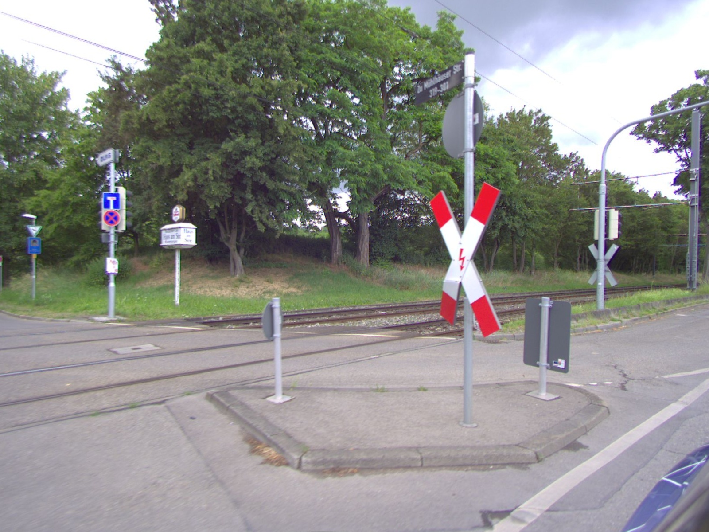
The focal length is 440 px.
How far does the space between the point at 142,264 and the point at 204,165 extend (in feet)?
39.8

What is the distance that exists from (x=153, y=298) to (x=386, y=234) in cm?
1503

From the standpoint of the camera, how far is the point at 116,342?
8021 mm

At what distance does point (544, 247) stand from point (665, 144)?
58.1ft

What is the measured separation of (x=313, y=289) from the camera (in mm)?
20332

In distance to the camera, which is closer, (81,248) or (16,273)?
(81,248)

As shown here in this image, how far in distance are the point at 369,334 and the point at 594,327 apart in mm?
6056

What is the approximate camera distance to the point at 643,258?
2992 inches

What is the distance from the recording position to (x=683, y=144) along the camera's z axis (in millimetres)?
34071

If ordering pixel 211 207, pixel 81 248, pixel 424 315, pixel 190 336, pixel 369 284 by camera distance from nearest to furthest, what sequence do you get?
pixel 190 336
pixel 424 315
pixel 211 207
pixel 369 284
pixel 81 248

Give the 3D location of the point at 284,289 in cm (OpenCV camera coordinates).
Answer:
(-324, 104, 2008)

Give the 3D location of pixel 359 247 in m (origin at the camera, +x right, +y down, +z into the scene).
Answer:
(0.29, -1.11, 26.65)

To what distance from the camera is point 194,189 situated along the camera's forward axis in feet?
56.2

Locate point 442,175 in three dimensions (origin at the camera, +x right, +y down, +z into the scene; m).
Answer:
(4.83, -4.83, 24.75)

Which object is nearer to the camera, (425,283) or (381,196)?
(425,283)

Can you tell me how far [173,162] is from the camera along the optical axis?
17.3 metres

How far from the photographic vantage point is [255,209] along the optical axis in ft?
59.9

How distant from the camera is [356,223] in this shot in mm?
27085

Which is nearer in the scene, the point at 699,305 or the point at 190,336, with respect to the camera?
the point at 190,336

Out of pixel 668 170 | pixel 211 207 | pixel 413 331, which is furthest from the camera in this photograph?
pixel 668 170

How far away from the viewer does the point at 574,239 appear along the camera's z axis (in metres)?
49.7

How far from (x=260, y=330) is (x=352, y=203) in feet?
41.7

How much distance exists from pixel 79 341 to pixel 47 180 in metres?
24.8
